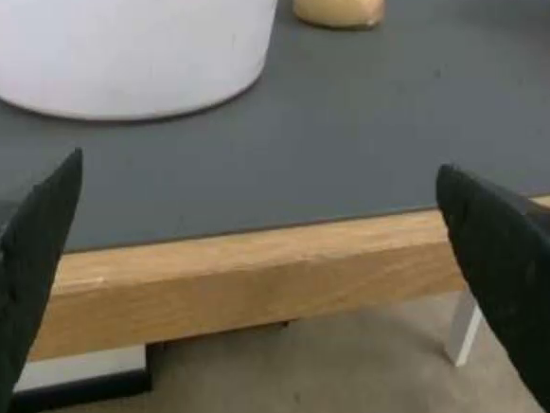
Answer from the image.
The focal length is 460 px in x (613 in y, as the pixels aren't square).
1. Looking at this photo, what's the depth of pixel column 171, row 12?
205 mm.
2. Looking at this photo, what's the depth of pixel column 109, row 26?
197 mm.
3. Looking at this photo, what's the depth of pixel column 116, row 342?
170 mm.
4. Looking at this photo, what's the depth of pixel column 338, row 67?
331 mm.
5. Looking at this photo, what's the depth of pixel column 349, row 267?
192 mm.
6. Looking at this photo, what's the depth of pixel column 101, row 253?
165 mm.
7. Please report the distance between the lens and pixel column 467, row 38.
432 mm.
